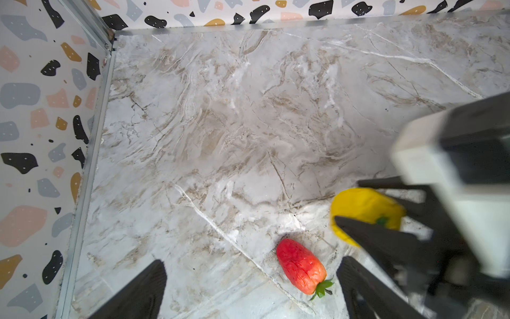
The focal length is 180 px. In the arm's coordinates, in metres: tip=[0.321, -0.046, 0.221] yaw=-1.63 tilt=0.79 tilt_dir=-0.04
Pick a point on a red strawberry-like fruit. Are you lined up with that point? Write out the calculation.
Red strawberry-like fruit: at (303, 268)
Spot straight below the gripper: (252, 244)
Offset right in the picture ≈ 0.071 m
Offset up in the picture ≈ -0.026 m
Picture right, in the arm's axes = (cos(yaw), sin(yaw)) = (cos(-1.63), sin(-1.63)) = (-0.059, -0.998)
Picture up, in the arm's axes = (-sin(yaw), cos(yaw)) = (0.998, -0.059)
Move = offset right · picture right + offset up · picture up = 0.071 · (-0.059, -0.998) + (-0.026) · (0.998, -0.059) = (-0.030, -0.069) m
New position = tip + move = (0.321, -0.046) + (-0.030, -0.069) = (0.291, -0.115) m
Distance to move = √((-0.030)² + (-0.069)²) = 0.075 m
Lined up (within 0.02 m)? 0.075 ≥ 0.02, so no
